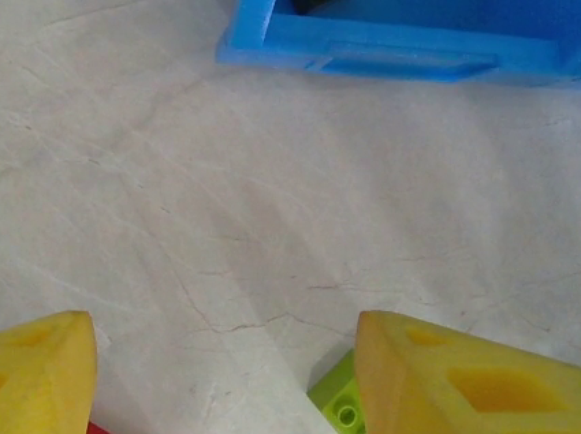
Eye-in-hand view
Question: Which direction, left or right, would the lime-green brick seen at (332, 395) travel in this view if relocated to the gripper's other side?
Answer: left

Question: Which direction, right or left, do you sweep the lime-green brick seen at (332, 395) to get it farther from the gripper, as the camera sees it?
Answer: right

